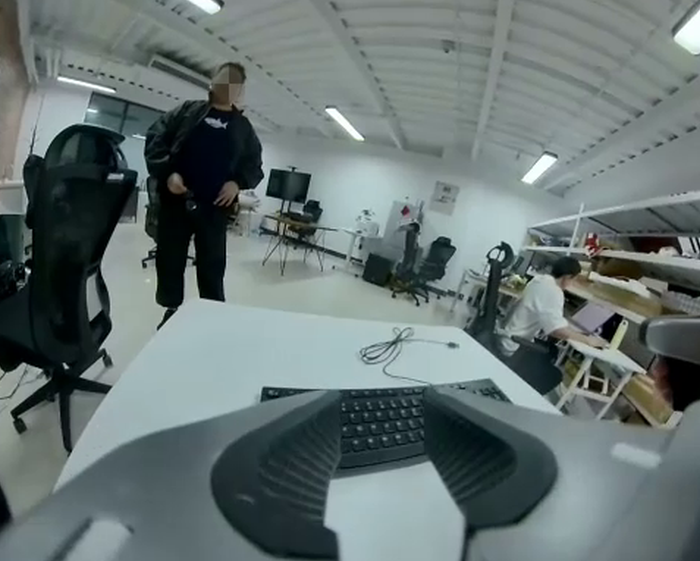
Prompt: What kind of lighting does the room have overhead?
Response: Bright ceiling strip lights

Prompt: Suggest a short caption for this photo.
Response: Robot gripper over a keyboard

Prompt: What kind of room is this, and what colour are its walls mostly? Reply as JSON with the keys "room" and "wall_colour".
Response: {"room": "office or workshop", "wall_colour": "white"}

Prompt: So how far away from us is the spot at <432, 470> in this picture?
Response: ~22 cm

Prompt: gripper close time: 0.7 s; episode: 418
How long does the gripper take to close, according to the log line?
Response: 0.7 s

